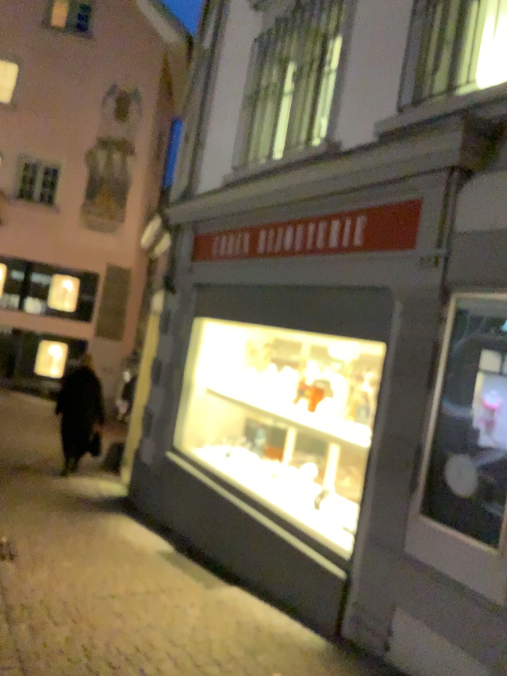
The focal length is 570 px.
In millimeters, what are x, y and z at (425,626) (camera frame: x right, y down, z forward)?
(816, 1396, 2699)

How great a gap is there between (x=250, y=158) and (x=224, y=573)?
10.5ft

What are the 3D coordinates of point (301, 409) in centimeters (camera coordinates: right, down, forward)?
(42, 67, 489)

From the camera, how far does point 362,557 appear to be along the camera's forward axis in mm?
3090

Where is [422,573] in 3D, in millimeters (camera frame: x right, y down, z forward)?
(821, 1171, 2756)

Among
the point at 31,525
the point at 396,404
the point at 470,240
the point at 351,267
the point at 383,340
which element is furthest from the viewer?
the point at 31,525

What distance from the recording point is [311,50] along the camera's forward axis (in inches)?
172

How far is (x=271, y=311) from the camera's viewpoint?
4363 mm

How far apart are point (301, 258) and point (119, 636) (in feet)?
8.43

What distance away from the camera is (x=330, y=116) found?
13.0ft

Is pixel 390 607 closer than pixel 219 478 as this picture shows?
Yes

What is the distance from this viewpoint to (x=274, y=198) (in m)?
4.11

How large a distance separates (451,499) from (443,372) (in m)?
0.61

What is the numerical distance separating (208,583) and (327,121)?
326 cm

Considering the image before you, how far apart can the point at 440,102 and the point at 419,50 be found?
686mm

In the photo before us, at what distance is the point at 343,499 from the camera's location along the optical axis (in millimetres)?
4160

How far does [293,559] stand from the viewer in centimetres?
357

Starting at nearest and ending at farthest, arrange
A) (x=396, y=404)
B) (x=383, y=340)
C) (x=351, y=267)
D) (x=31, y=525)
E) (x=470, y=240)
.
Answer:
(x=470, y=240) < (x=396, y=404) < (x=383, y=340) < (x=351, y=267) < (x=31, y=525)

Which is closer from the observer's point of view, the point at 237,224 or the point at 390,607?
the point at 390,607

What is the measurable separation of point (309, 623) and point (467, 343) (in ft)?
6.18

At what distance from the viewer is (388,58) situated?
3572 millimetres

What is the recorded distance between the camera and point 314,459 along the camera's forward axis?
455 centimetres

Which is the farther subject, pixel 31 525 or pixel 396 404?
pixel 31 525
